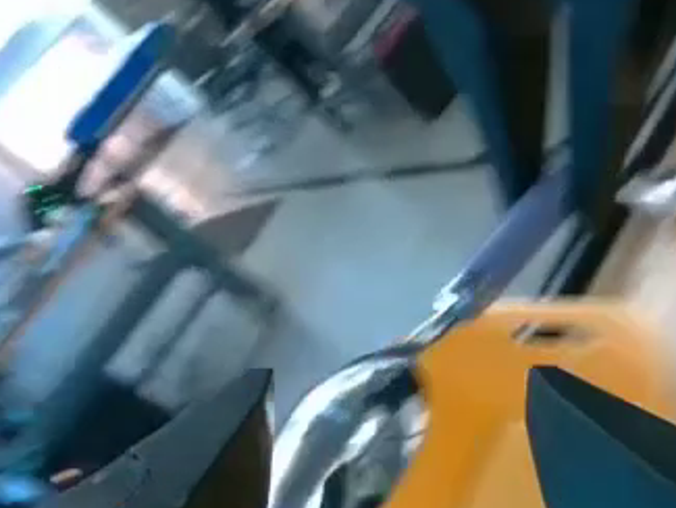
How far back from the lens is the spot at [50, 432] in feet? 8.2 feet.
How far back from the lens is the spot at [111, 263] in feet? 9.5 feet.
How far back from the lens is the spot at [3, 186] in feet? 10.7 feet.
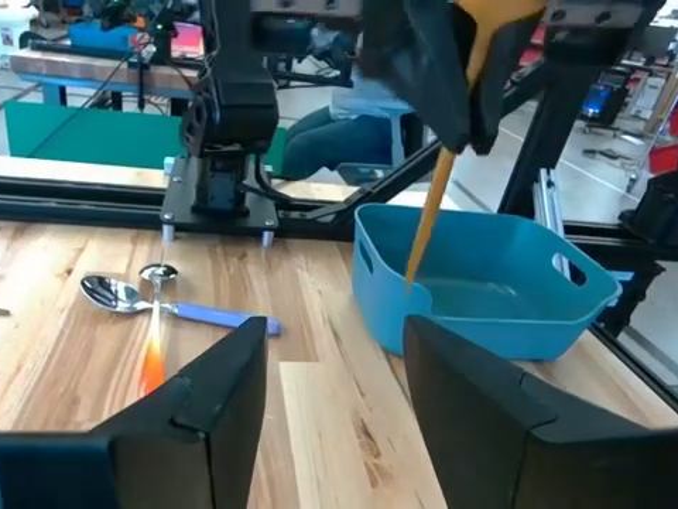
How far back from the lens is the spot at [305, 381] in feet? 1.1 feet.
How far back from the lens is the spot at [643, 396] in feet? 1.3 feet.
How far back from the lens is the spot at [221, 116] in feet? 1.4 feet.
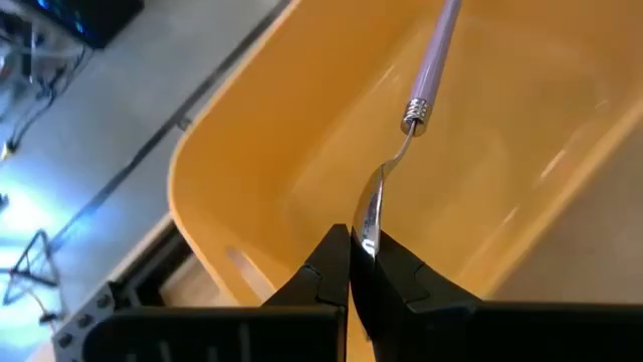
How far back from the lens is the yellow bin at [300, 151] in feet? 0.6 feet.
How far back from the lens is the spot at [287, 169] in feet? 0.6 feet.
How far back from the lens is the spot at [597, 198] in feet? 0.5 feet.
